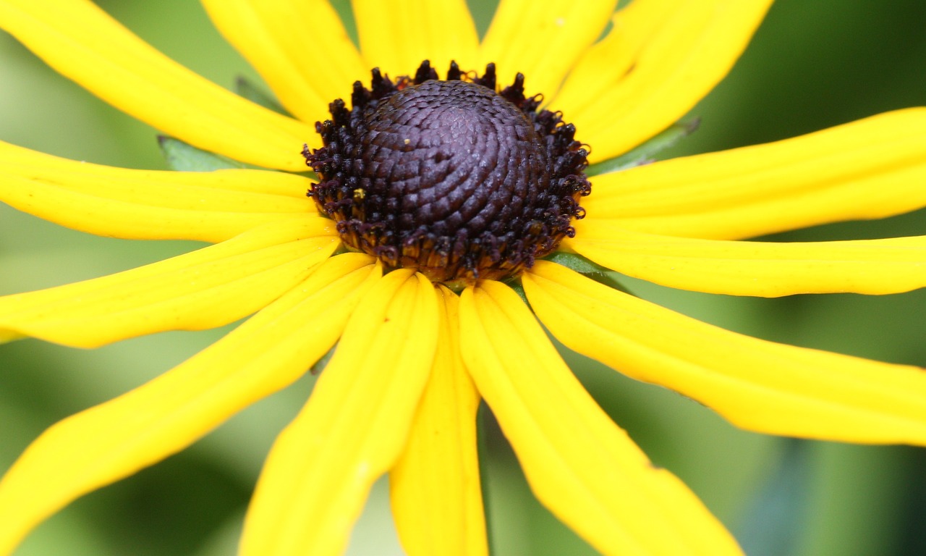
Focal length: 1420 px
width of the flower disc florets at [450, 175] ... 0.6 inches
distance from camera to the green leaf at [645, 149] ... 3.3 inches
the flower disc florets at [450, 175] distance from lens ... 3.0 inches
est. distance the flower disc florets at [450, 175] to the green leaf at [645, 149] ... 0.6 inches
